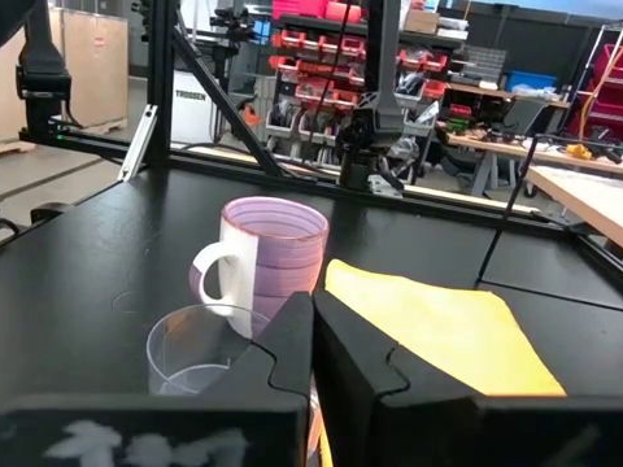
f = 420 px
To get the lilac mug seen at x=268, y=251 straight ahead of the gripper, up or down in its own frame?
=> down
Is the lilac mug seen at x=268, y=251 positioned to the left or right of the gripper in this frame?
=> left
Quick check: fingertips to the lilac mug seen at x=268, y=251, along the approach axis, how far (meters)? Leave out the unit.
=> 0.185
